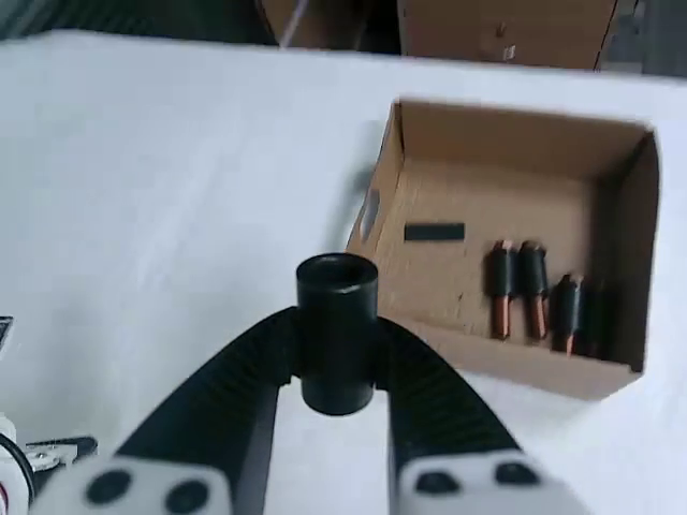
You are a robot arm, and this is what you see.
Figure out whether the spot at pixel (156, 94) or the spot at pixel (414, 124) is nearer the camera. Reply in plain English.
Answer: The spot at pixel (414, 124) is closest.
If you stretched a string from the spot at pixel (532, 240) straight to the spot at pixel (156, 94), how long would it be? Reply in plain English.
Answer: Roughly 422 millimeters in a straight line.
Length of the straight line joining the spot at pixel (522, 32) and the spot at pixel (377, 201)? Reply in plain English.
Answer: About 1228 millimeters.
